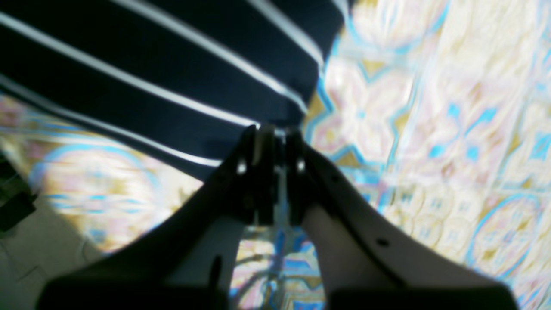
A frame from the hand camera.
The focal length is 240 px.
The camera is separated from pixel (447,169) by 7.8 in.
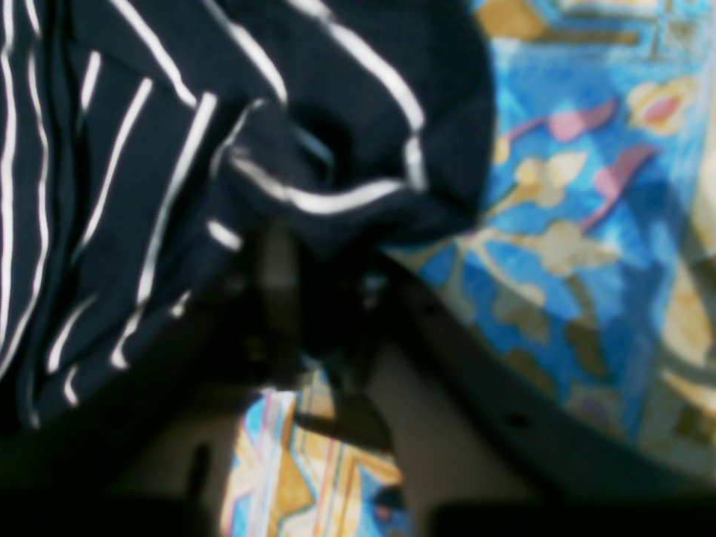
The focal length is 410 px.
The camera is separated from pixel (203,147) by 4.5 in.
